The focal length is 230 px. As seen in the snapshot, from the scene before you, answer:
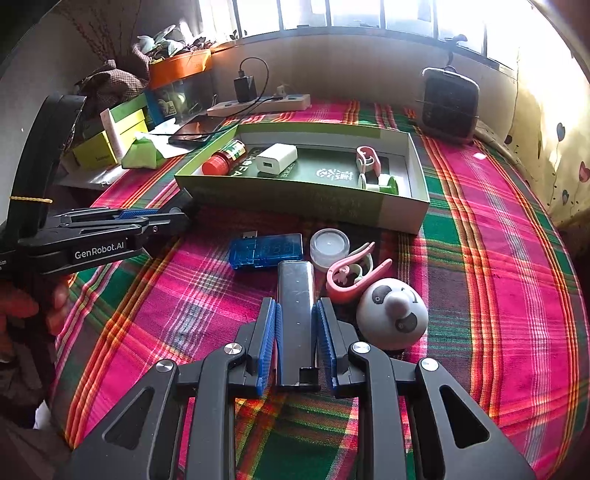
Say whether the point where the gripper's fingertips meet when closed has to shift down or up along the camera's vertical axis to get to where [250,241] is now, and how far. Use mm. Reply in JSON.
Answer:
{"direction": "up", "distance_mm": 41}

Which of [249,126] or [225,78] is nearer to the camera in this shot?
[249,126]

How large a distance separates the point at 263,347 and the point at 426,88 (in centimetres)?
43.1

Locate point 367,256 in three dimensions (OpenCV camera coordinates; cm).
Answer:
(4.9, 0.6, 14.5)

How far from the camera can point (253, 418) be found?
0.096 meters

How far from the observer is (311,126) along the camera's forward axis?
26.5cm

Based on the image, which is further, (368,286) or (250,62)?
(250,62)

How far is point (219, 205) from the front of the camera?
21.7 centimetres

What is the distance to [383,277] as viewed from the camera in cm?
14.8

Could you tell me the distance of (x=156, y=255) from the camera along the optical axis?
183 millimetres

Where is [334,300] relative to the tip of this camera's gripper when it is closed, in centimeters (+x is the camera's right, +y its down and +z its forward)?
(2.3, -0.5, 0.3)

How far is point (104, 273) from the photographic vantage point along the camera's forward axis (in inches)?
6.89

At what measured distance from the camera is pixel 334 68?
1.473ft

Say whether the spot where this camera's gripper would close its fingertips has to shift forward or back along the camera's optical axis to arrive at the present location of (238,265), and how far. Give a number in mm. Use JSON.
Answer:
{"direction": "forward", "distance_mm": 25}

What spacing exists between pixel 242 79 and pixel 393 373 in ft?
1.907

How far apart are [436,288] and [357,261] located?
2.49 inches

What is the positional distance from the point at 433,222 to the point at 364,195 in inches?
3.10

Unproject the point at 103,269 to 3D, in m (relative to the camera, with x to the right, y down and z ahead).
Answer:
(-0.204, 0.023, 0.179)

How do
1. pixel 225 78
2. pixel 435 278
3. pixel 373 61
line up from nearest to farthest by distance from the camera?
pixel 435 278 → pixel 373 61 → pixel 225 78

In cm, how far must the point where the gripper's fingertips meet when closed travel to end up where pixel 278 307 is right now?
1.3

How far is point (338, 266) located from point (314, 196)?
65 mm

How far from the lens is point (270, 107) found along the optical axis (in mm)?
440

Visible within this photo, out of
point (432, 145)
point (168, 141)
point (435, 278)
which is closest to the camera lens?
point (435, 278)

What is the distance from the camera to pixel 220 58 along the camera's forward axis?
1.655 feet

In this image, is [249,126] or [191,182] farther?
[249,126]

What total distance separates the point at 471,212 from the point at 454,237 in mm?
54

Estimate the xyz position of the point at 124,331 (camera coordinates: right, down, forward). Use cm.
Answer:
(-13.3, 6.6, 13.3)
